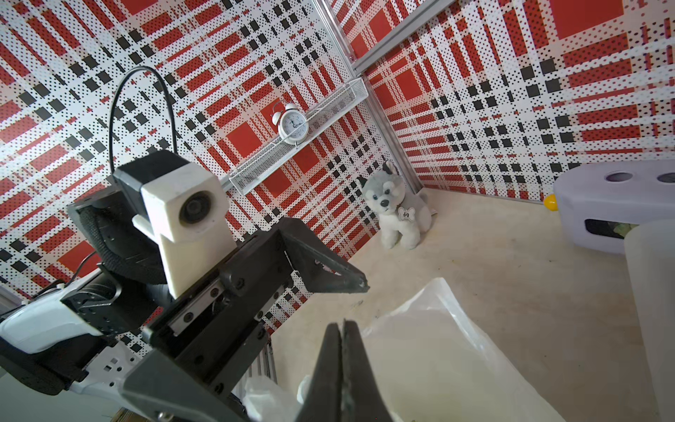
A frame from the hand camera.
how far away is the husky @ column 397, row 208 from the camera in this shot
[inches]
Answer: 25.2
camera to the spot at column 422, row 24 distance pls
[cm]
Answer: 48.0
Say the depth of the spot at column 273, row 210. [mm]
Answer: 745
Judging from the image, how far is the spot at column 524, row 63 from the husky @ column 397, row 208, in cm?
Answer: 37.0
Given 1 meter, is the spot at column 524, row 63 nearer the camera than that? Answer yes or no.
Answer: Yes.
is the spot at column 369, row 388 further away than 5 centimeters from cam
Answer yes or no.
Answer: Yes.
